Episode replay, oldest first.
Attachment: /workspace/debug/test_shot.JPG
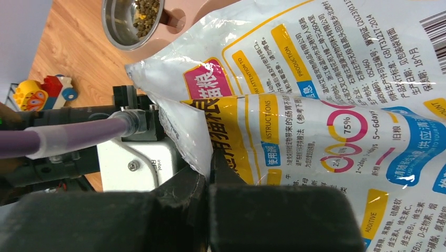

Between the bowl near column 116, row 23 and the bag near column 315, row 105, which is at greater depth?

the bowl

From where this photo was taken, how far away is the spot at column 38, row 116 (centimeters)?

16.3 cm

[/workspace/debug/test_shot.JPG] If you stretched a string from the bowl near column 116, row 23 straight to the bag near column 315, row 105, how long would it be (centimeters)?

38.9 cm

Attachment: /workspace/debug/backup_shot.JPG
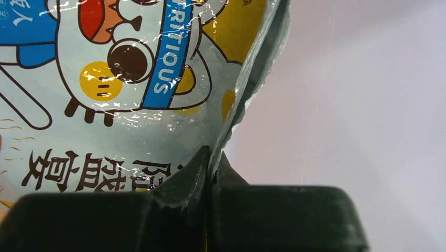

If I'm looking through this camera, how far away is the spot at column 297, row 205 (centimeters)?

3.2 cm

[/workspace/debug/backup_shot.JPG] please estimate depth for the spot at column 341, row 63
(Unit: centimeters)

58.0 cm

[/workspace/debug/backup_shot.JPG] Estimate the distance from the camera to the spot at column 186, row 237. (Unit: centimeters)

6.2 cm

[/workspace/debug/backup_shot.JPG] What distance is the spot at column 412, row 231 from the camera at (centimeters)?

51.2 cm

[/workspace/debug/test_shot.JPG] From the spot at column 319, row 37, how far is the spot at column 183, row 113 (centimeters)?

9.3 cm

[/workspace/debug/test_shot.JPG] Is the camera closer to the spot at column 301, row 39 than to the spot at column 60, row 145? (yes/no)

no

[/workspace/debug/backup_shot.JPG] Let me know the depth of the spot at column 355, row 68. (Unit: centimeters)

56.6 cm

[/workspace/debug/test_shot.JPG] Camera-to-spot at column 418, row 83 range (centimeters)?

12.7 cm

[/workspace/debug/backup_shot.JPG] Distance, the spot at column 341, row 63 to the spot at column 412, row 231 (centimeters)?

42.8 cm

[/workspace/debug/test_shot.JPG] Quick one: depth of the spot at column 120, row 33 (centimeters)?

38.8 cm

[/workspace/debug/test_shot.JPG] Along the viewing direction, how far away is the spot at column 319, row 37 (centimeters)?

13.5 cm

